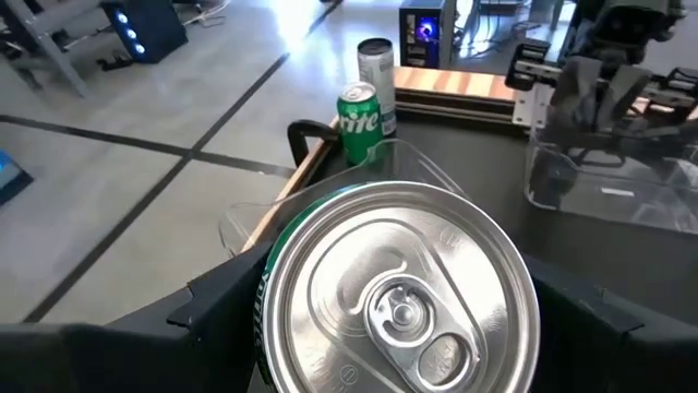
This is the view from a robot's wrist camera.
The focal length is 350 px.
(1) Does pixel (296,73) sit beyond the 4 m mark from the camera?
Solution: no
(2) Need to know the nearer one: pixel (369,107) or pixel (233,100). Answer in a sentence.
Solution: It's pixel (369,107).
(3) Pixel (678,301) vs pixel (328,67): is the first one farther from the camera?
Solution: no
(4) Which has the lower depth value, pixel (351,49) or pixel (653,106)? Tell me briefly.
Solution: pixel (653,106)
